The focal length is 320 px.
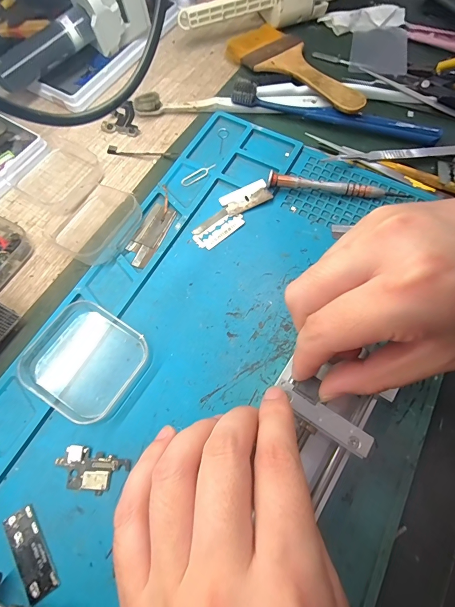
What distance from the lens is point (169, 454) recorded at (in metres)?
0.133

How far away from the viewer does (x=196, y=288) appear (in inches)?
9.18

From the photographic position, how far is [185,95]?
31.4cm

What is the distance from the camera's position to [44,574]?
170 millimetres

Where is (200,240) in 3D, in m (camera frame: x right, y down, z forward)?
(-0.021, -0.050, 0.248)

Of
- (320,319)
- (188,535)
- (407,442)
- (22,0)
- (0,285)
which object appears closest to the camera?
(188,535)

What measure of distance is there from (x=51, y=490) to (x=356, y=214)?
28.1 cm

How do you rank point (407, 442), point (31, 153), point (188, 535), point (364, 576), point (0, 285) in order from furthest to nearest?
point (31, 153) → point (0, 285) → point (407, 442) → point (364, 576) → point (188, 535)

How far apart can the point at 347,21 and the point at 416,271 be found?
368 millimetres

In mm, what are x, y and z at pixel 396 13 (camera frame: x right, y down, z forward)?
(183, -316, 345)

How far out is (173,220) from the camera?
25.4cm

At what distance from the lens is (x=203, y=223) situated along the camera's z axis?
0.827ft

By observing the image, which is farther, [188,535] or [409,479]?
[409,479]

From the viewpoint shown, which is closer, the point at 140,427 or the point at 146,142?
the point at 140,427

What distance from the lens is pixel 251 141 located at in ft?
0.932

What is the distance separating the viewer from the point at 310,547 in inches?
4.20

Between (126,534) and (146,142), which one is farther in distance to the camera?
(146,142)

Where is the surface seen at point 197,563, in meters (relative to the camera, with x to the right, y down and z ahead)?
(-0.010, 0.087, 0.108)

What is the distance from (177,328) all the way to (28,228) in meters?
0.154

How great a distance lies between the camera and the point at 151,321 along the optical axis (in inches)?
8.82

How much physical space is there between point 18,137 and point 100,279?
17.5 cm

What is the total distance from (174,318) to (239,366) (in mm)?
57

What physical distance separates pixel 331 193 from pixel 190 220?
4.62 inches
